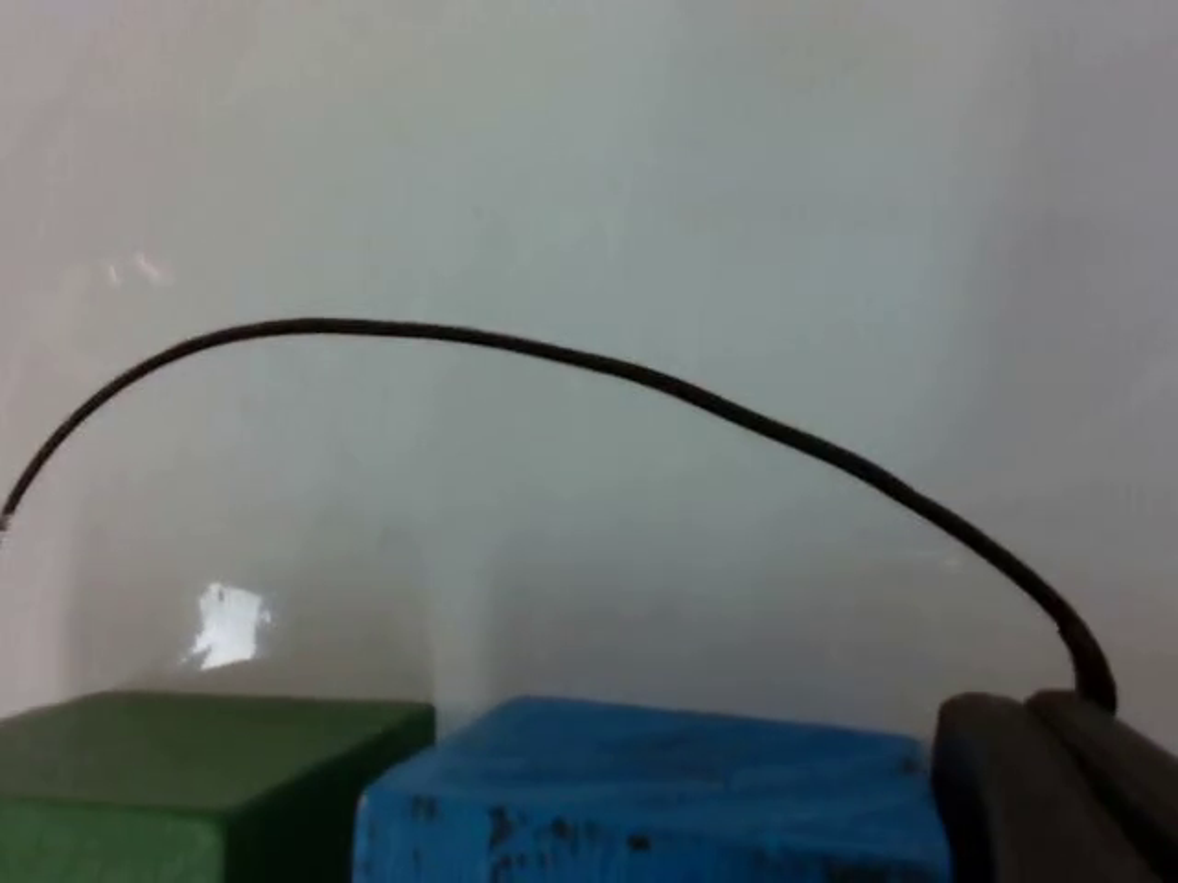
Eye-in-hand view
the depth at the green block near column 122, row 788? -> 11.1 centimetres
